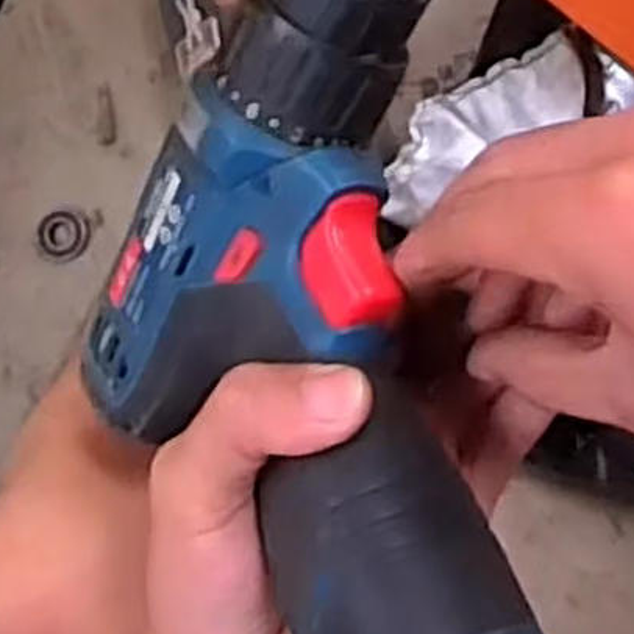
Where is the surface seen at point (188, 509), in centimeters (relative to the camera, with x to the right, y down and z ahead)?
(-3.1, 4.6, 28.4)

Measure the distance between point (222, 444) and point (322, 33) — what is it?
10.1 centimetres

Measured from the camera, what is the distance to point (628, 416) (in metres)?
0.256

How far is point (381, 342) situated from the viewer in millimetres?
292

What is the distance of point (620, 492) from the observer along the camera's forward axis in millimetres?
714

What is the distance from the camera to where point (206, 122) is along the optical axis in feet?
0.978

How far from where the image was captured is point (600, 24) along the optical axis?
2.053 feet

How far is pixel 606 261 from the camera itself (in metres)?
0.224

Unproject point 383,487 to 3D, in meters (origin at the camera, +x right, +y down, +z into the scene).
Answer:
(0.016, 0.040, 0.273)

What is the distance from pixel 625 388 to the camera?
0.825 feet

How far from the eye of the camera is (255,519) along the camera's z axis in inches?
11.34

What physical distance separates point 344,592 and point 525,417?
3.03 inches

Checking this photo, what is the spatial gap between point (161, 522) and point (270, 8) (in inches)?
5.10

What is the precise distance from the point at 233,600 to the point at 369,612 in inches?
1.76

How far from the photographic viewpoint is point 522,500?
28.34 inches

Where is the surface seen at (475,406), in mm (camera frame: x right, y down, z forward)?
(43, 24, 316)
